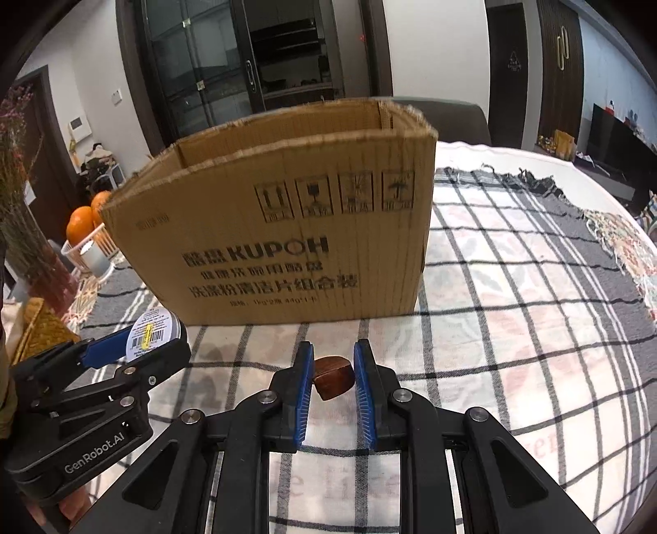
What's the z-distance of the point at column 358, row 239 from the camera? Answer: 5.7 inches
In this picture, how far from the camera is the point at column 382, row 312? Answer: 7.9 inches
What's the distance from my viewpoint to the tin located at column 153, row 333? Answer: 5.1 inches
